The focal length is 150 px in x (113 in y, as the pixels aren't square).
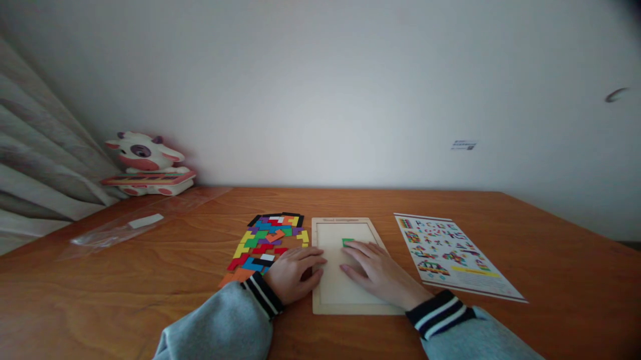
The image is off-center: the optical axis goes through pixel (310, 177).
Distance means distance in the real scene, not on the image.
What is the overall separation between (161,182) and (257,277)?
581 mm

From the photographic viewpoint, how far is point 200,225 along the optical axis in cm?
46.5

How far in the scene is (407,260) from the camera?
1.148 feet

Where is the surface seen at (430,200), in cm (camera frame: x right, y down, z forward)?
(44.0, 11.0, 56.6)

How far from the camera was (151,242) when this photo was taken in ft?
1.348

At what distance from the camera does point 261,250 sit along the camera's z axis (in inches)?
14.91

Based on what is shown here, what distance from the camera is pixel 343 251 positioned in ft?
1.187

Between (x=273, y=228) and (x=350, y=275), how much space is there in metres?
0.238

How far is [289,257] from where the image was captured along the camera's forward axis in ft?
1.022

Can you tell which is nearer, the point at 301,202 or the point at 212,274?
the point at 212,274

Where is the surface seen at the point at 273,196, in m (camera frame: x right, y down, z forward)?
(-0.142, 0.098, 0.604)

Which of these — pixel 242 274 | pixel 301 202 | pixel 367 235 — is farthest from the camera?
pixel 301 202

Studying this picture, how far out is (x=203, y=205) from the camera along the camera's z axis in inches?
22.33

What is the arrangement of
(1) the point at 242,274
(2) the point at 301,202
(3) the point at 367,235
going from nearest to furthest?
1. (1) the point at 242,274
2. (3) the point at 367,235
3. (2) the point at 301,202

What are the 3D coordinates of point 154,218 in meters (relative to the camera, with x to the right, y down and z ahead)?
(-0.507, 0.174, 0.502)

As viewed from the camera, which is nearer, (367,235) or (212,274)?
(212,274)

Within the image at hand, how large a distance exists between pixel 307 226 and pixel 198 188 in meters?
0.581

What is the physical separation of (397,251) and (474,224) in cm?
29.4

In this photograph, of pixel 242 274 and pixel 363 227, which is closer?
pixel 242 274

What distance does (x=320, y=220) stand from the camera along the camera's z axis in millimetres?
474

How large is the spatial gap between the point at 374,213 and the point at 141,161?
0.865m

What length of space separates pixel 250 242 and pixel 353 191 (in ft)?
1.424

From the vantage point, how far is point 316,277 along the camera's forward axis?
300 millimetres
